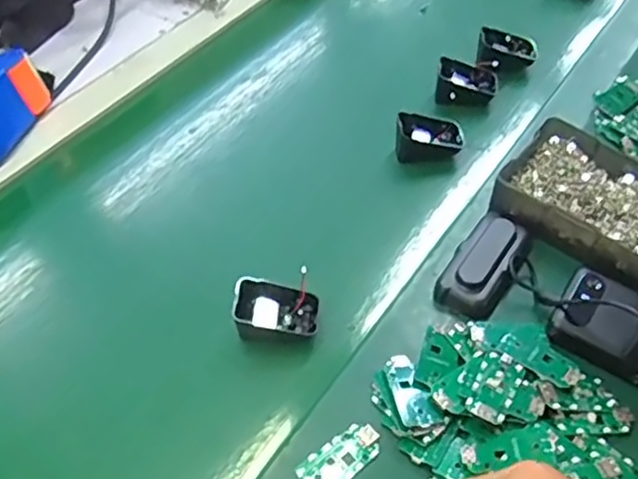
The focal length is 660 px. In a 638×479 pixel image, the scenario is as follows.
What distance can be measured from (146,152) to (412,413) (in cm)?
40.3

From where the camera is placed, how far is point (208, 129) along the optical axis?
735 millimetres

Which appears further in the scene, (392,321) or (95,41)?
(95,41)

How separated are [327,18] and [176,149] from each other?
0.973 ft

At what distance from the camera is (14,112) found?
69.9 centimetres

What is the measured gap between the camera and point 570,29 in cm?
94.5

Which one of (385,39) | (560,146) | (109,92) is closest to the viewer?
(560,146)

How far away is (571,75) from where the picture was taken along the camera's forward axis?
763 millimetres

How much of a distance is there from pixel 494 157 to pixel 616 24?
0.922 ft

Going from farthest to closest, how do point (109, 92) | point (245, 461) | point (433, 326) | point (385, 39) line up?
point (385, 39), point (109, 92), point (433, 326), point (245, 461)

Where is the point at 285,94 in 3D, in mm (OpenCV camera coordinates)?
(-39, -171, 792)

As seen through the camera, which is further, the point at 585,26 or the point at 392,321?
the point at 585,26

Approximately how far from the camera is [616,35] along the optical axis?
788 millimetres

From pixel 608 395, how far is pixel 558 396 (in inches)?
1.84

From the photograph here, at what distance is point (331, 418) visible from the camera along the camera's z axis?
49.8cm

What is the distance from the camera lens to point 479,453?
45.6 cm

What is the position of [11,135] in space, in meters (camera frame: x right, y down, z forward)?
(-0.314, -0.106, 0.697)

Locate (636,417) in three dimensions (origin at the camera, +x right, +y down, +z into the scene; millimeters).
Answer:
(242, 136, 485)

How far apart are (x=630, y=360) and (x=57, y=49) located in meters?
0.728

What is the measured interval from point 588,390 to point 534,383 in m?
0.047

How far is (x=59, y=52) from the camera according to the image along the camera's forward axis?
828 millimetres

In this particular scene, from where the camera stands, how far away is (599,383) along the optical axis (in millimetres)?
503
